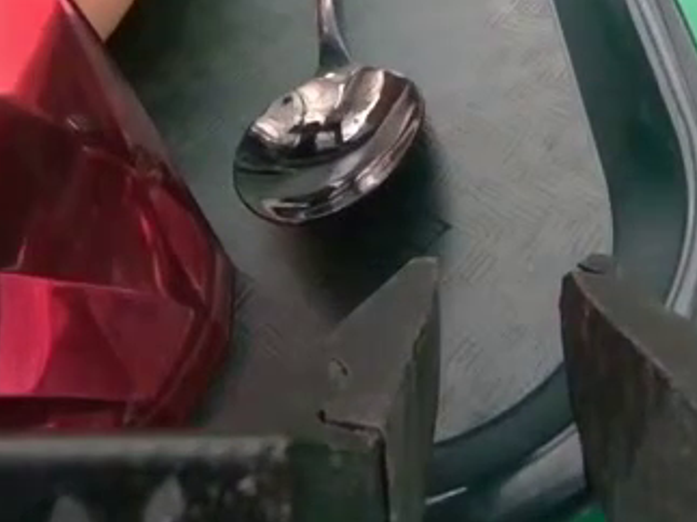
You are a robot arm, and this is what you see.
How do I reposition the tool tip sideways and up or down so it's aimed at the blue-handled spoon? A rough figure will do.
left 4 cm, then up 0 cm
